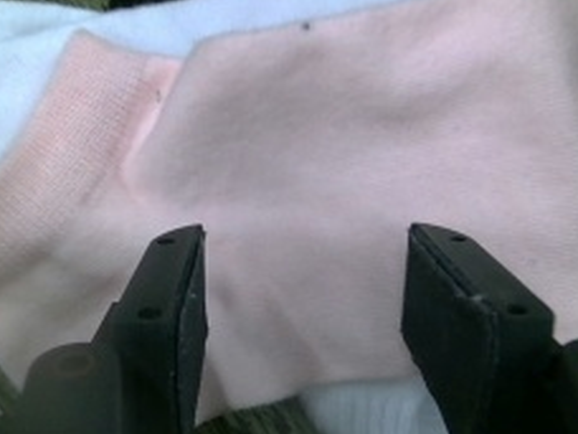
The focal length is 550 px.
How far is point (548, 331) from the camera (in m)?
0.069
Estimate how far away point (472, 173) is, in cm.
12.0
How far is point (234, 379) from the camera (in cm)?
12.4
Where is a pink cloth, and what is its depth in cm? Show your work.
Pixel: (455, 110)
Edges: (264, 32), (314, 382)
Apparent span = √((314 − 264)² + (382 − 32)²) = 354 px
True span ≈ 7.7 cm
Depth = focal length × true span ÷ apparent span = 550 × 7.7 ÷ 354 = 12.0 cm
